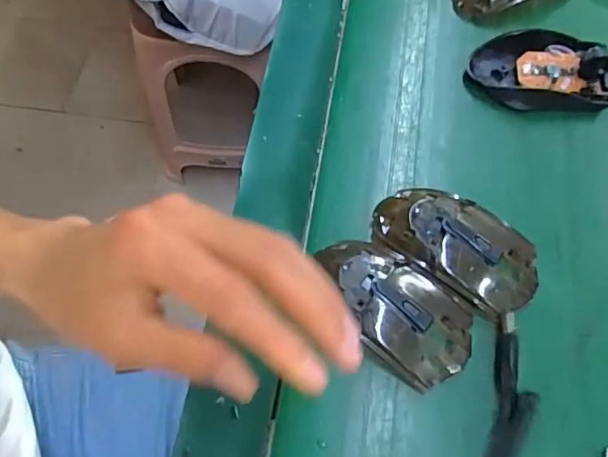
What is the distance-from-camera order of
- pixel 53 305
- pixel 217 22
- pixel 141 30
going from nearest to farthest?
pixel 53 305 < pixel 217 22 < pixel 141 30

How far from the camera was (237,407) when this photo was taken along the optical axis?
30.1cm

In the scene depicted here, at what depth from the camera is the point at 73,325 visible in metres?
0.223

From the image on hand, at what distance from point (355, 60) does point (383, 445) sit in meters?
0.296

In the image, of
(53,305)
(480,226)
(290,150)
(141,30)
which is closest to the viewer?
(53,305)

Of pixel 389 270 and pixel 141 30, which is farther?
pixel 141 30

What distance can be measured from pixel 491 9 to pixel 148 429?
45.2 centimetres

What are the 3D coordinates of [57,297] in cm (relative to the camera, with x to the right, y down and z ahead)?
(-10.9, 3.0, 22.6)

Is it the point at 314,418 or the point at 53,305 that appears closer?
the point at 53,305

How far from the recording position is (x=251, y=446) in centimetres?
29.3

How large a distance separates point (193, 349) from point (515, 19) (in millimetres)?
375

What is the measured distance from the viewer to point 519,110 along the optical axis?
0.389 meters

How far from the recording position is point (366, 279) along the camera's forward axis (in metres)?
0.309

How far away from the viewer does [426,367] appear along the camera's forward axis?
0.297 metres

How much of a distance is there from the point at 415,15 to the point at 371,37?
0.043 metres

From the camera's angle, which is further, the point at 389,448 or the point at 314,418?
the point at 314,418

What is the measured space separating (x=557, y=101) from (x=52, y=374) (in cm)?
46.7

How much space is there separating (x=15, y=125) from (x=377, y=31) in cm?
126.7

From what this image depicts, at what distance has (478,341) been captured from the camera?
0.314m

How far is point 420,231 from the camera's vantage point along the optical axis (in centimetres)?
32.2

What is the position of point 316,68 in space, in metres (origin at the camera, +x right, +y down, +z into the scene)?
(0.010, -0.128, 0.410)

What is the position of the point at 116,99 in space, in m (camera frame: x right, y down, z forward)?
(-0.505, -0.347, 1.376)

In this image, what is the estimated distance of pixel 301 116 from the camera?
38.9 centimetres
